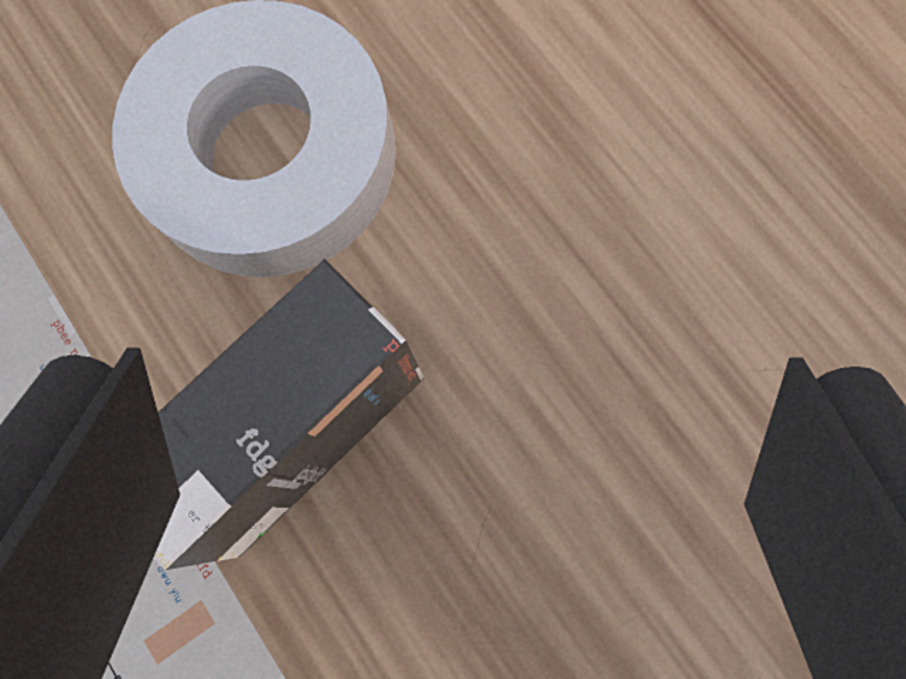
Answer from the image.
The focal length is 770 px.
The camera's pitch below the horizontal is 77°.
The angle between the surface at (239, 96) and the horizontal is 90°.
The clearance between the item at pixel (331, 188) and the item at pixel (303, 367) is 18 mm.
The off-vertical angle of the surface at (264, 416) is 90°.
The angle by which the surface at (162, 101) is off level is 0°.
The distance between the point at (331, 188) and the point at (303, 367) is 57 mm.
